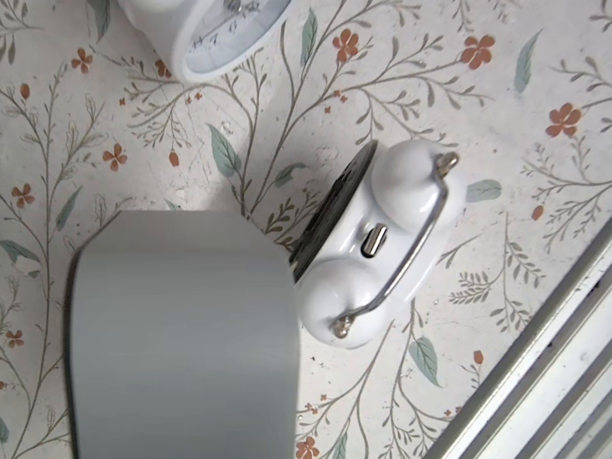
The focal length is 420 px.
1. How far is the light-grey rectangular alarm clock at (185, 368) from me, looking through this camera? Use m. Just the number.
0.063
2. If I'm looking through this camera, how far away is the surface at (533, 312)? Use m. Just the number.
0.301
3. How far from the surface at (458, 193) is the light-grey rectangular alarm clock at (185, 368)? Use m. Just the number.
0.137
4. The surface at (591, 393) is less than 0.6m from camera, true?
yes
